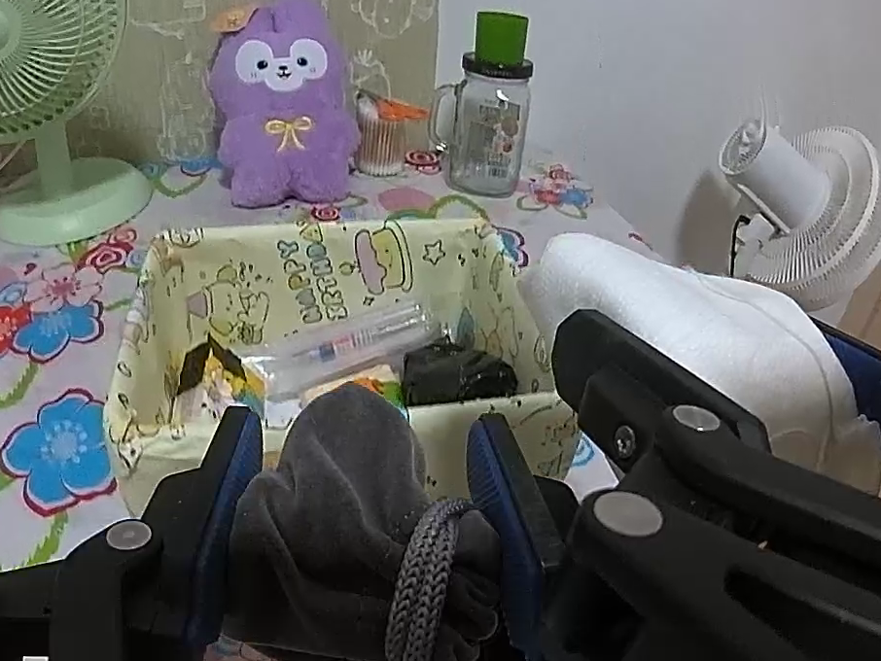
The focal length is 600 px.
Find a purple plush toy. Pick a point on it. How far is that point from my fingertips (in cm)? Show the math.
Where the fingertips would meet: at (358, 424), depth ~ 13.1 cm
Purple plush toy: at (292, 135), depth ~ 54.9 cm
Ahead = object depth - fingertip depth = 54.9 - 13.1 = 41.8 cm
Right of the fingertips ~ -6.3 cm
Down from the fingertips ~ -16.0 cm
Total distance = sqrt(ahead**2 + right**2 + down**2) = sqrt(41.8**2 + (-6.3)**2 + (-16.0)**2) = 45.2 cm
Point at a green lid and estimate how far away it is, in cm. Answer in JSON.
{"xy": [502, 30], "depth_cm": 53.0}
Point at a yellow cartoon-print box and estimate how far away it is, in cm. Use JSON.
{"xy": [237, 285], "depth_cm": 34.0}
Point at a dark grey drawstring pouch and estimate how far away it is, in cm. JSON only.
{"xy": [367, 583], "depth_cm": 7.9}
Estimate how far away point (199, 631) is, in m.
0.06
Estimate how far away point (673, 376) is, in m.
0.08
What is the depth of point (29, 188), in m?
0.55
